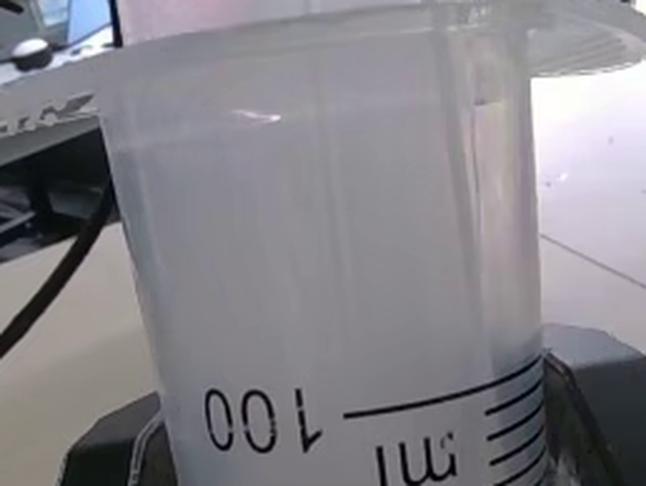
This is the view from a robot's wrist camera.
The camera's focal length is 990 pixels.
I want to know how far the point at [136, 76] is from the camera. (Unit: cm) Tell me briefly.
7.4 cm or so.
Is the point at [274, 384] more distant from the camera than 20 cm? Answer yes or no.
no
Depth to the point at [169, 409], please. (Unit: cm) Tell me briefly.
It's roughly 8.0 cm from the lens.
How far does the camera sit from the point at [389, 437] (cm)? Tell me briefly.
That's 7.2 cm.
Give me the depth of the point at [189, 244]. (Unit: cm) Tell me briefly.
The depth is 7.4 cm.
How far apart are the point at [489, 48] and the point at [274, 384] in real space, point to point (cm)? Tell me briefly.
Best guess: 2.9 cm.
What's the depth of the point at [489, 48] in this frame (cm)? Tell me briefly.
Around 7.5 cm.
